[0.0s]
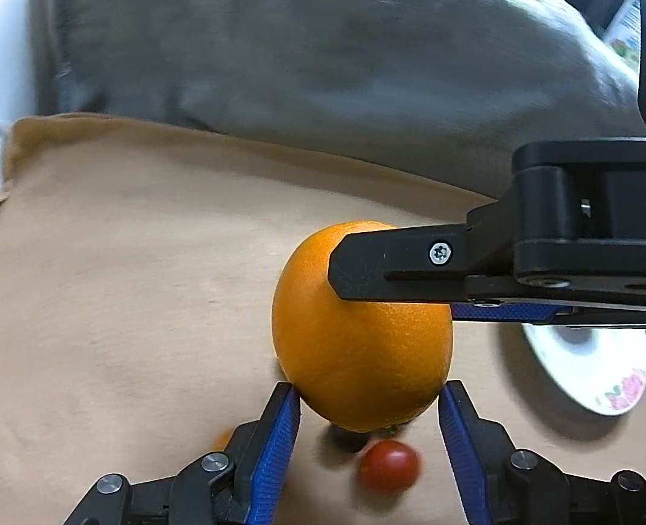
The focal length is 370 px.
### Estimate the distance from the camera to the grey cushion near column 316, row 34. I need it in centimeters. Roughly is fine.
21 cm

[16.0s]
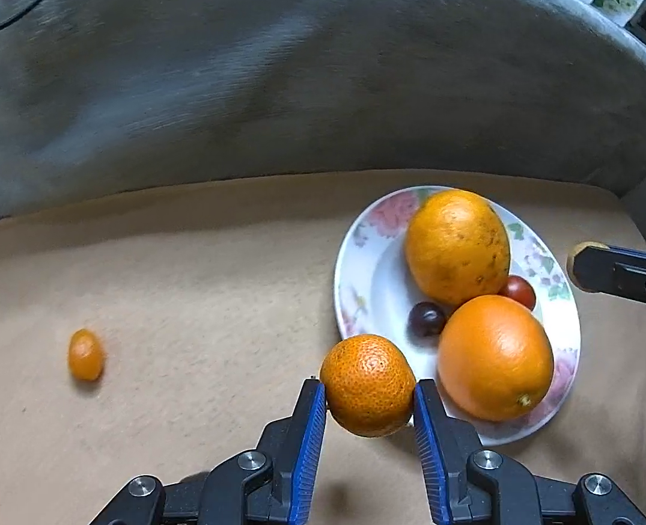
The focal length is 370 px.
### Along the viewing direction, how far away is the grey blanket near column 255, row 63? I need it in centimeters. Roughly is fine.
17 cm

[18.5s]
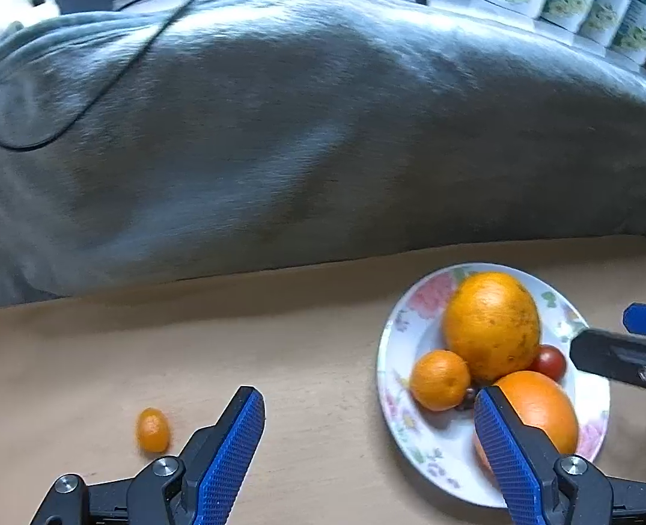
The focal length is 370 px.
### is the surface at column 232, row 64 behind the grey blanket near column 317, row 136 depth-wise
no

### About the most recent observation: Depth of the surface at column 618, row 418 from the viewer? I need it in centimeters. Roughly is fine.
21 cm

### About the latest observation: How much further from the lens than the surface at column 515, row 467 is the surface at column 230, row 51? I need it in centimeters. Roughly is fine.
9 cm

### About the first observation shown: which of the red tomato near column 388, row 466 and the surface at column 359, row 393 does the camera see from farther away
the red tomato near column 388, row 466

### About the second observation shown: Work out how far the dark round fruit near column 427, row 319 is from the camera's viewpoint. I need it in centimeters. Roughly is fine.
21 cm

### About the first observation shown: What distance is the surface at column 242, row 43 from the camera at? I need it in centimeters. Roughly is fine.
22 cm

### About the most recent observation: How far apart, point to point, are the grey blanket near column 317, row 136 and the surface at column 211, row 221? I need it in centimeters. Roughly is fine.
8 cm

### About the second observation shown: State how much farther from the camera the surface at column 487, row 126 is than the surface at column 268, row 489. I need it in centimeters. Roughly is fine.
17 cm

